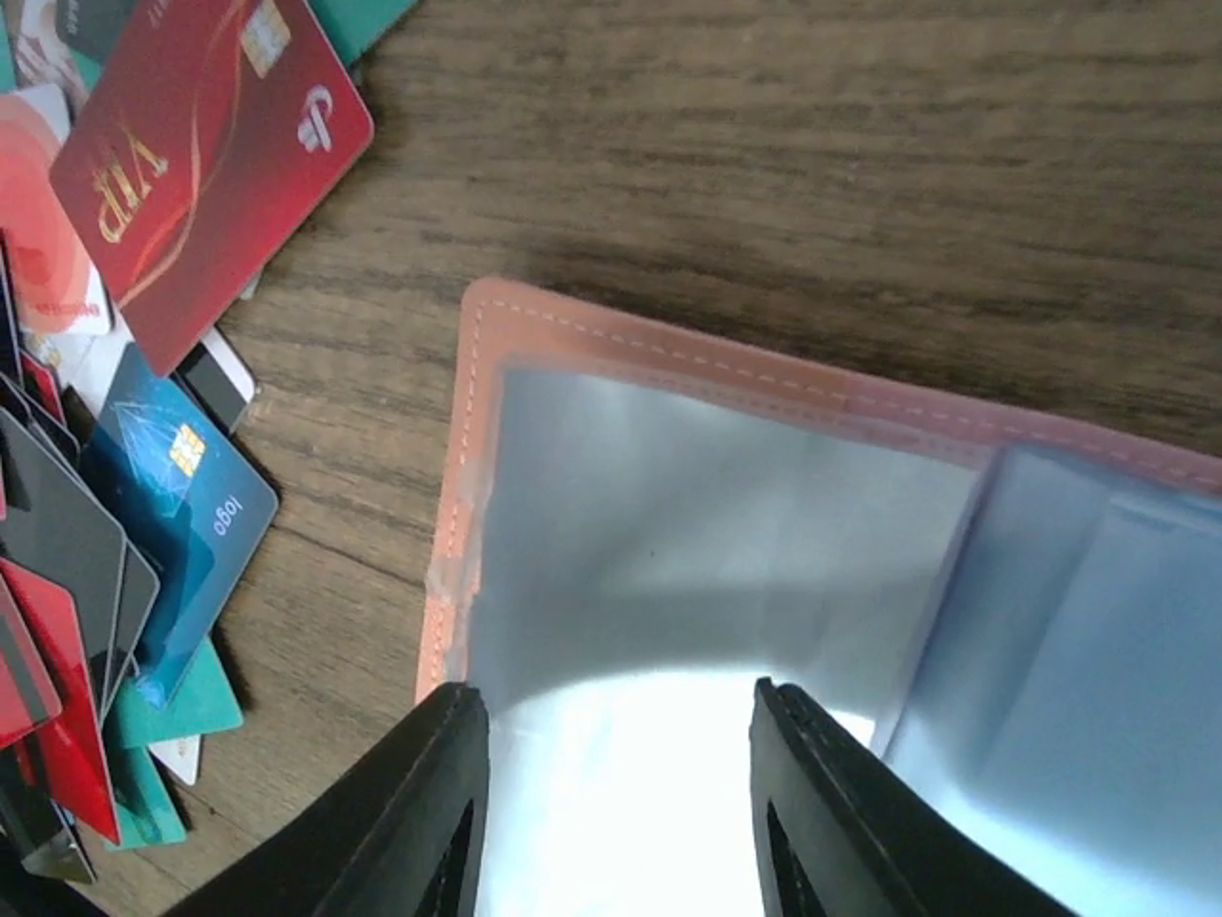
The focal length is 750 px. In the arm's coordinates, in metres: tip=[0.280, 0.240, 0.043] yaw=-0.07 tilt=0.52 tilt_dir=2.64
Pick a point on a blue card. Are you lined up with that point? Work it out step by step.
Blue card: at (193, 505)
Spot straight below the gripper: (671, 669)
Offset right in the image ≈ -0.124 m
Offset up in the image ≈ 0.006 m
Image right, in the arm's axes = (cos(yaw), sin(yaw)) = (cos(-0.07), sin(-0.07)) = (0.998, -0.070)
Image up, in the arm's axes = (-sin(yaw), cos(yaw)) = (0.070, 0.998)
Move = offset right * image right + offset up * image up = -0.124 * (0.998, -0.070) + 0.006 * (0.070, 0.998) = (-0.123, 0.015) m
New position = tip + move = (0.280, 0.240) + (-0.123, 0.015) = (0.157, 0.255) m
Distance to move = sqrt((-0.123)^2 + 0.015^2) = 0.124 m
Lined up (within 0.02 m)? 0.124 >= 0.02, so no
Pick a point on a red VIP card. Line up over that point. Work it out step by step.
Red VIP card: at (222, 119)
Spot straight below the gripper: (671, 669)
Offset right in the image ≈ -0.094 m
Offset up in the image ≈ 0.086 m
Image right, in the arm's axes = (cos(yaw), sin(yaw)) = (cos(-0.07), sin(-0.07)) = (0.998, -0.070)
Image up, in the arm's axes = (-sin(yaw), cos(yaw)) = (0.070, 0.998)
Move = offset right * image right + offset up * image up = -0.094 * (0.998, -0.070) + 0.086 * (0.070, 0.998) = (-0.088, 0.092) m
New position = tip + move = (0.280, 0.240) + (-0.088, 0.092) = (0.192, 0.332) m
Distance to move = sqrt((-0.088)^2 + 0.092^2) = 0.127 m
Lined up before the move (within 0.02 m)? 0.127 >= 0.02, so no
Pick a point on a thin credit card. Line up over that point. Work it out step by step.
Thin credit card: at (62, 759)
Spot straight below the gripper: (671, 669)
Offset right in the image ≈ -0.196 m
Offset up in the image ≈ -0.081 m
Image right, in the arm's axes = (cos(yaw), sin(yaw)) = (cos(-0.07), sin(-0.07)) = (0.998, -0.070)
Image up, in the arm's axes = (-sin(yaw), cos(yaw)) = (0.070, 0.998)
Move = offset right * image right + offset up * image up = -0.196 * (0.998, -0.070) + (-0.081) * (0.070, 0.998) = (-0.201, -0.067) m
New position = tip + move = (0.280, 0.240) + (-0.201, -0.067) = (0.079, 0.173) m
Distance to move = sqrt((-0.201)^2 + (-0.067)^2) = 0.212 m
Lined up before the move (within 0.02 m)? 0.212 >= 0.02, so no
